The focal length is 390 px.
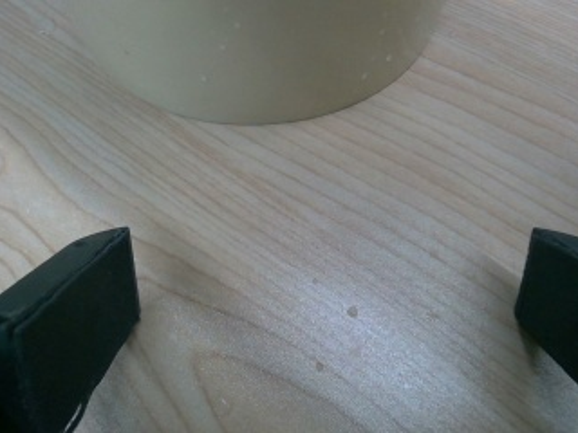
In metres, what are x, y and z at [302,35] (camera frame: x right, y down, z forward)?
(0.003, -0.044, 0.095)

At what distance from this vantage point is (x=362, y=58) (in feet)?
0.359

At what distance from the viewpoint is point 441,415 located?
3.43 inches

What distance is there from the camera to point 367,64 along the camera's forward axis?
112mm

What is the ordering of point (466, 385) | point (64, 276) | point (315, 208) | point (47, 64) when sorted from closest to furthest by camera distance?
point (64, 276) < point (466, 385) < point (315, 208) < point (47, 64)

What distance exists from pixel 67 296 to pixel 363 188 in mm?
79

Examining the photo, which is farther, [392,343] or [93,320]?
[392,343]

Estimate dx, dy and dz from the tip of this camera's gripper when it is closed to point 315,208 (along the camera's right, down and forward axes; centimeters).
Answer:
(-0.2, -0.9, -0.2)

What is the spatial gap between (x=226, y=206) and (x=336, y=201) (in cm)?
3.1

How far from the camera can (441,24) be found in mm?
144

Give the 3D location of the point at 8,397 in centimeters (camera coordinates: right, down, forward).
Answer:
(-3.9, 2.5, 5.4)

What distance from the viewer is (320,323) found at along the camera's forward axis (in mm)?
96

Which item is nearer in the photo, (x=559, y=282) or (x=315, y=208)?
(x=559, y=282)

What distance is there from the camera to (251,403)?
3.50 inches

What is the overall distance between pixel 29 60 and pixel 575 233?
7.21 inches

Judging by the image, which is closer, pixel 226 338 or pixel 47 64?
pixel 226 338

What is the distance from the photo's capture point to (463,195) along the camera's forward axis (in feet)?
0.366

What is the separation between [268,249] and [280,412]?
0.129 feet

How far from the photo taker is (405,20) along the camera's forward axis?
10.8 centimetres

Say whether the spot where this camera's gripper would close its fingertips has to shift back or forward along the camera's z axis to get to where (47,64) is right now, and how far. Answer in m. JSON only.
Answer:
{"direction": "forward", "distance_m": 0.025}

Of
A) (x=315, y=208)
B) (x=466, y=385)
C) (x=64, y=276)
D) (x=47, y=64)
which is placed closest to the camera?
(x=64, y=276)

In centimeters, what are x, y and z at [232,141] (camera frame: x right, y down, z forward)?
(-1.8, -2.3, 12.1)

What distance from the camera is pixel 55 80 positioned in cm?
13.4

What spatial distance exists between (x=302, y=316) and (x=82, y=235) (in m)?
0.064

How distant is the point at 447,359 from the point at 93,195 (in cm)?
10.4

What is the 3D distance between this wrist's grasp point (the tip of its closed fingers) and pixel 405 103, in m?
0.054

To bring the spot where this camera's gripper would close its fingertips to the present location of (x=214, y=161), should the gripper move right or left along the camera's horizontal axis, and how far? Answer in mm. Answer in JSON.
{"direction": "left", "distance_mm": 32}
